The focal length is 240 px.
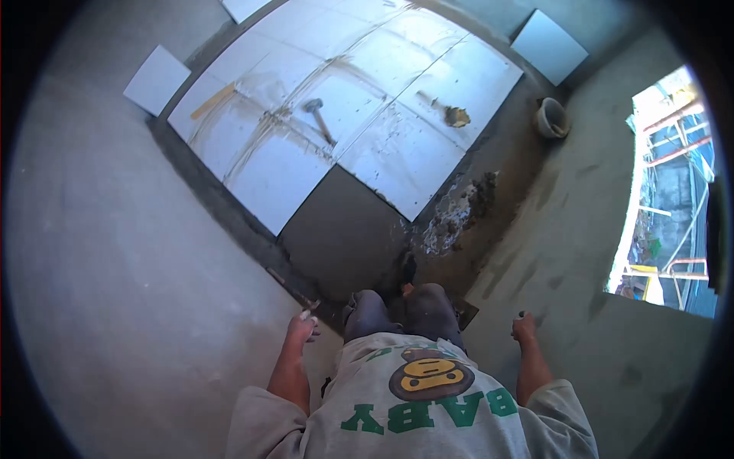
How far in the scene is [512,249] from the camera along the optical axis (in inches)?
40.07

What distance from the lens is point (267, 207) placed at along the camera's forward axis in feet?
3.914

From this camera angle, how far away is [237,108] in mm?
1205

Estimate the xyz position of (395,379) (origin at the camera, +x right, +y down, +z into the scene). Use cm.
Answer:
(3.7, 18.4, 25.7)

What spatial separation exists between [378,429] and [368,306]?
527mm

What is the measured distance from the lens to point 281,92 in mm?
1201

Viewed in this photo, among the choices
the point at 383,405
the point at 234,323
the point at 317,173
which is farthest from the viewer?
the point at 317,173

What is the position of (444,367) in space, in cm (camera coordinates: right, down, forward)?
(10.2, 17.3, 26.1)

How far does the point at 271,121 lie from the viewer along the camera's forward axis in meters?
1.193

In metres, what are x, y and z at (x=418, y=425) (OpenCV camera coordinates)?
(0.049, 0.182, 0.167)

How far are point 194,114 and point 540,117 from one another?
2.433 m

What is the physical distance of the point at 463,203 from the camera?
3.945 ft

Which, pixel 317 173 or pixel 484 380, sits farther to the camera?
pixel 317 173

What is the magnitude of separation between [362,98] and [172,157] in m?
1.421

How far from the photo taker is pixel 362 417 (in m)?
0.194

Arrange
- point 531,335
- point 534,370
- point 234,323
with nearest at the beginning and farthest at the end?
point 534,370 → point 531,335 → point 234,323

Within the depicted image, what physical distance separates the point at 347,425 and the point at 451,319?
0.504 meters

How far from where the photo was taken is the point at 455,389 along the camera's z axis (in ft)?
0.678

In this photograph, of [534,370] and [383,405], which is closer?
[383,405]

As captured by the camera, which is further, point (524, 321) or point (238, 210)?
point (238, 210)

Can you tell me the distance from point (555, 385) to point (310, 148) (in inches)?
52.91

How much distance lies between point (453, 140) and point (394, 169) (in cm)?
38.9

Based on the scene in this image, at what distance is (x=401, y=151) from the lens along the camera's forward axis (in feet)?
3.864
